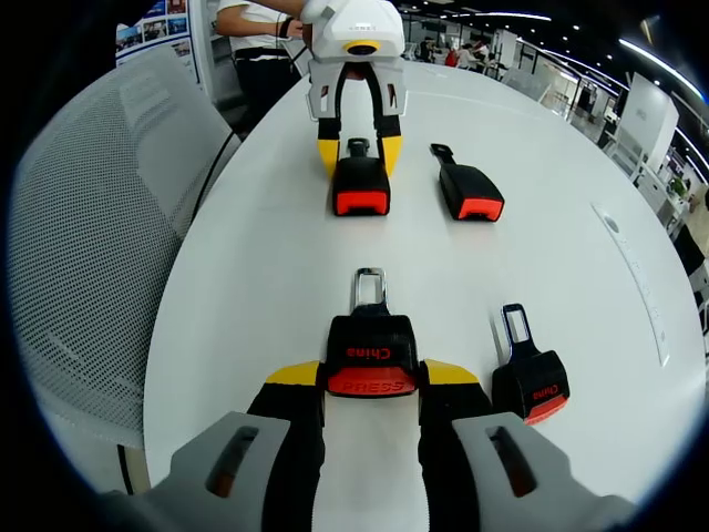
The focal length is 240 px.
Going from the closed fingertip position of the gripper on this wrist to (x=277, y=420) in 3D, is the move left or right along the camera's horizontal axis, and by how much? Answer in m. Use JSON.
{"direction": "left", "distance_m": 0.032}

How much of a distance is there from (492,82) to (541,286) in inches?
51.54

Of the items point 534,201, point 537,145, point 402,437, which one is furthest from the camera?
point 537,145

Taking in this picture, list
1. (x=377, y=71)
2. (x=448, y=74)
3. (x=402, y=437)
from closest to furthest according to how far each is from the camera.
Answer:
1. (x=402, y=437)
2. (x=377, y=71)
3. (x=448, y=74)

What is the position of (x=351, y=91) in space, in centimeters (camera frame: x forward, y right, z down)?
(50.1, -3.1, -45.5)

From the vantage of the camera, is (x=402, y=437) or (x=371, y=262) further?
(x=371, y=262)

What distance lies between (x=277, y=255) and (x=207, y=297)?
7.2 centimetres

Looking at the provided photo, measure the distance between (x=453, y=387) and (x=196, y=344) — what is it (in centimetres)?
17.5

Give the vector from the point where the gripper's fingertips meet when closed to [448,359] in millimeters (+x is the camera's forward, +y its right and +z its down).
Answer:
(13, 52, 2)

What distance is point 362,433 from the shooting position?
0.112 m

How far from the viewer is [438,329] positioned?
0.497 ft

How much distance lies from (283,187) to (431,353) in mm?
222

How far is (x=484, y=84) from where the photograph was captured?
2.375 ft

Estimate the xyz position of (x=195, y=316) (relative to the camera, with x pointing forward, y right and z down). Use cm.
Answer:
(15.2, -13.7, 4.4)

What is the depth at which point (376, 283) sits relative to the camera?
0.569 feet

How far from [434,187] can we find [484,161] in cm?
12.8

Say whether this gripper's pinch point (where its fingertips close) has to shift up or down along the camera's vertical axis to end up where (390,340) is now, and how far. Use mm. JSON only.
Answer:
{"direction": "up", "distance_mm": 21}

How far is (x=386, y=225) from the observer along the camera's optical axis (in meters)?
0.209

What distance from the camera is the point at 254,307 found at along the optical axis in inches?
6.31

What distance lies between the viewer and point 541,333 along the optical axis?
0.144 meters

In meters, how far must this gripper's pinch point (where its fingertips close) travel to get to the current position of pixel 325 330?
0.043

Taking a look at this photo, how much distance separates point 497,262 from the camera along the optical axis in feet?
0.608

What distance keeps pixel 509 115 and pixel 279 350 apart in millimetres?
719

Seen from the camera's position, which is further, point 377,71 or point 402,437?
point 377,71

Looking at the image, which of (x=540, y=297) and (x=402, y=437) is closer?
(x=402, y=437)

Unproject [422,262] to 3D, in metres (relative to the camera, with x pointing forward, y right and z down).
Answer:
(0.185, 0.048, -0.001)

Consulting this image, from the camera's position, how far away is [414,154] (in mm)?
287
